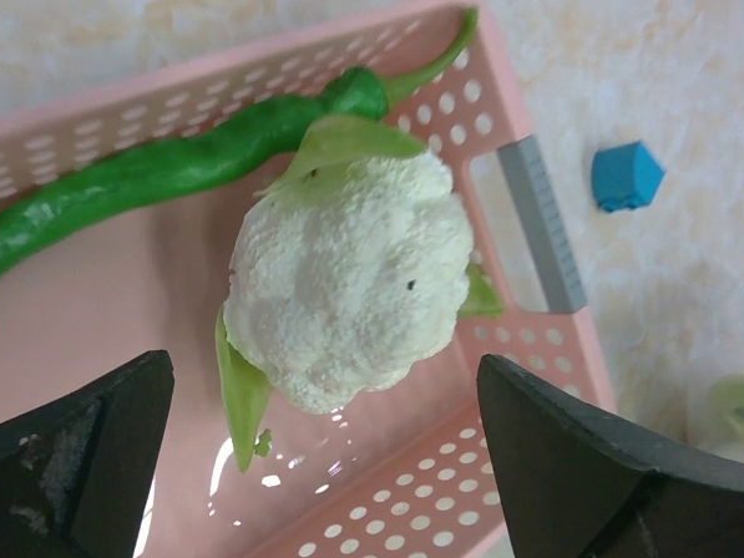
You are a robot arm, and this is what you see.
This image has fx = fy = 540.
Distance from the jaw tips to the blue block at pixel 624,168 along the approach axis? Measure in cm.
20.2
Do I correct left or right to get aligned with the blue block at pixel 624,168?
right
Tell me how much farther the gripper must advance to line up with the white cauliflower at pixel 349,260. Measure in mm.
48
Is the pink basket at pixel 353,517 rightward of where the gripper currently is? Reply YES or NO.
YES
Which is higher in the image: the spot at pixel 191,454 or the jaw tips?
the jaw tips
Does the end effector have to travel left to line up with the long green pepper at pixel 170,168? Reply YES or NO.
YES
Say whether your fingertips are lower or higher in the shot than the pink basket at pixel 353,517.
higher
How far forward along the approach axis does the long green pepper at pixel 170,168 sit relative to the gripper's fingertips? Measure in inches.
3.6
